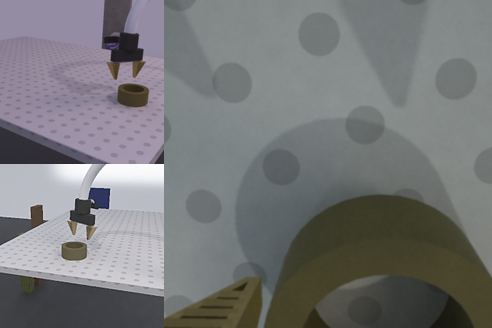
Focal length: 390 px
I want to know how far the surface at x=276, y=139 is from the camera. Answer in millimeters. The surface at x=276, y=139 appears at a camera distance of 192mm.
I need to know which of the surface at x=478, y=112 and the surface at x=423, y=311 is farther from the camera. Of the surface at x=478, y=112 and the surface at x=423, y=311, the one with the larger depth is the surface at x=423, y=311.
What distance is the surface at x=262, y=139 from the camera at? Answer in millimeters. Looking through the camera, the surface at x=262, y=139 is about 192mm away.
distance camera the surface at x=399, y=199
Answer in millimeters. From the viewpoint of this photo, the surface at x=399, y=199 is 192mm away.
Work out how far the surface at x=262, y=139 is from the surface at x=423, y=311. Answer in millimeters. Taking depth into account, the surface at x=262, y=139 and the surface at x=423, y=311 are 129mm apart.
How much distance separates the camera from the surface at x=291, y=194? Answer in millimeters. The surface at x=291, y=194 is at a depth of 200mm.
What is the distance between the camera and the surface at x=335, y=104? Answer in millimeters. The camera is separated from the surface at x=335, y=104 by 186mm.
